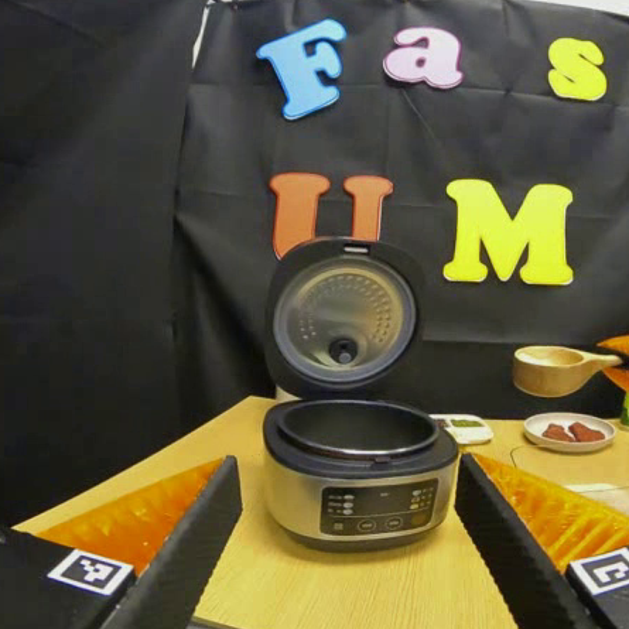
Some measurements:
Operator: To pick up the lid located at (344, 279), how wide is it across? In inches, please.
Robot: 7.9 inches.
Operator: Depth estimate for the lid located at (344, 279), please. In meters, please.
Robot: 0.594 meters.
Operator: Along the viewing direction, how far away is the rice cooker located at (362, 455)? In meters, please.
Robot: 0.416 meters.
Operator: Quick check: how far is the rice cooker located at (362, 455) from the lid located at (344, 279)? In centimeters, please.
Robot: 26.7 centimeters.
